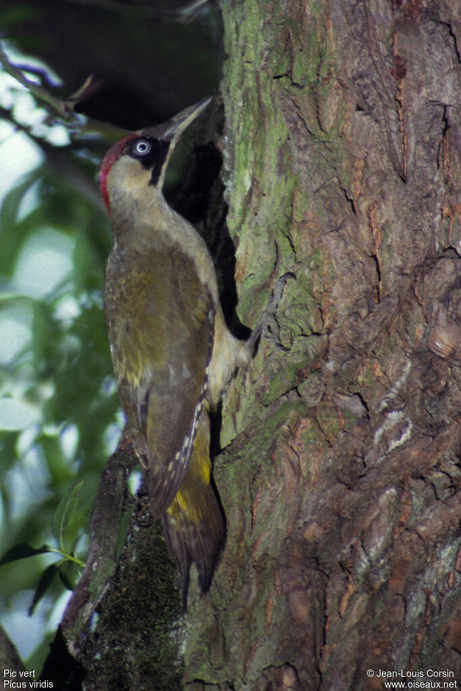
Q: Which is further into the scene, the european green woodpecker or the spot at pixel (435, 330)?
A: The european green woodpecker.
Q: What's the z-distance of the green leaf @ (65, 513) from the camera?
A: About 0.447 m.
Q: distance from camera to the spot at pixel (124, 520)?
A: About 0.423 m.
